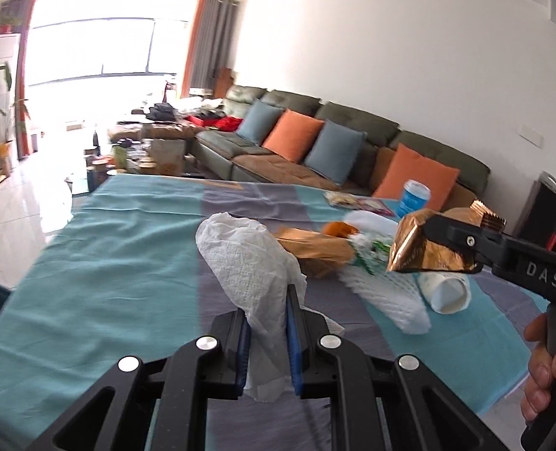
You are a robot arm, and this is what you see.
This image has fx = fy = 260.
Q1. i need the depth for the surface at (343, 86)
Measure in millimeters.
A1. 1937 mm.

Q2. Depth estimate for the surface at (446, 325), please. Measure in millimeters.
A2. 232 mm.

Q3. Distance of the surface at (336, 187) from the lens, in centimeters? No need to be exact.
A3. 151 cm.

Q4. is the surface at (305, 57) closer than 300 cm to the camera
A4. Yes.

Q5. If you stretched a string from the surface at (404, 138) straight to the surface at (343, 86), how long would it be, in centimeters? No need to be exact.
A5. 80 cm.

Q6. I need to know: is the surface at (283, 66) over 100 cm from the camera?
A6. Yes.

